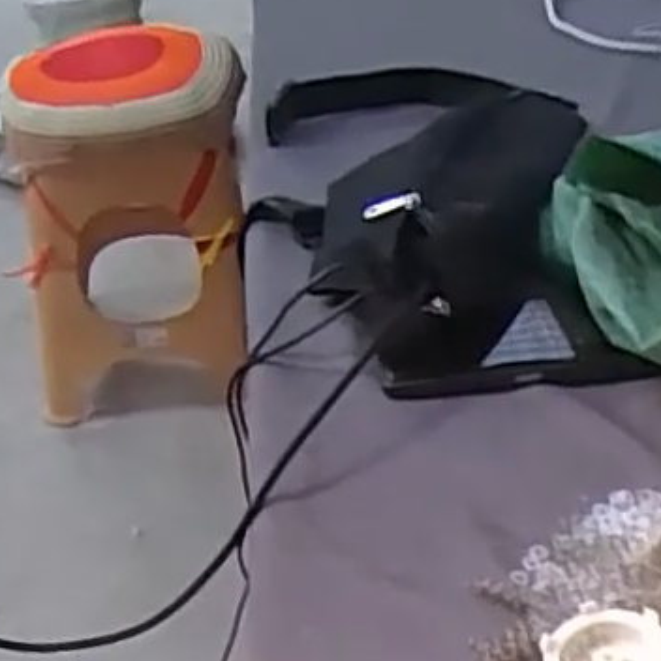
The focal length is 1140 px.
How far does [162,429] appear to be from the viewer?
169.9 centimetres

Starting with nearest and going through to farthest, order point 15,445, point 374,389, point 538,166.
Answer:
point 374,389 < point 538,166 < point 15,445

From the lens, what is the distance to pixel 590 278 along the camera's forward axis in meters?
0.68

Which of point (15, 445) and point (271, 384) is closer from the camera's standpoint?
point (271, 384)

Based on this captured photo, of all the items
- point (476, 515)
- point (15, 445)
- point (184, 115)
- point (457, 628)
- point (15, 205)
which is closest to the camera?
point (457, 628)

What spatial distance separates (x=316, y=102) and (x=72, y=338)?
0.86 meters

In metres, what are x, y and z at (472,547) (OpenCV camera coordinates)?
(0.075, 0.114, 0.600)

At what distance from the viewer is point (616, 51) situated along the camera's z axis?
1.15 metres

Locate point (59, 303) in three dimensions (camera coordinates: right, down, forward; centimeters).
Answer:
(-41.3, -4.2, 171.7)

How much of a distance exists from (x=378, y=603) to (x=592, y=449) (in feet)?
0.54

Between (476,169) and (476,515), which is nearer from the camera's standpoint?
(476,515)

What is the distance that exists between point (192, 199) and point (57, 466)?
482 millimetres

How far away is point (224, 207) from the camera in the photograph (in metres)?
1.54

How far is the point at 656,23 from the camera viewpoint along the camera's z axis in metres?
1.17

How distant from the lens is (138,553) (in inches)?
62.07

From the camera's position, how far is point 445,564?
589 millimetres

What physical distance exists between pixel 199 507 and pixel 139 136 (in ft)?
1.70

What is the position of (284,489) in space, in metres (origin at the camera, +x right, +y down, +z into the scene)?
(-0.026, 0.089, 0.635)

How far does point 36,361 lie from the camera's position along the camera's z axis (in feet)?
5.81

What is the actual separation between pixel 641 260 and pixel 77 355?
1219 mm

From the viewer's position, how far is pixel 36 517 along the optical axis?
1.66 metres

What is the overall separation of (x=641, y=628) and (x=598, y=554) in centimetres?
6.5

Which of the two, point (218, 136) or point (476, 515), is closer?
point (476, 515)
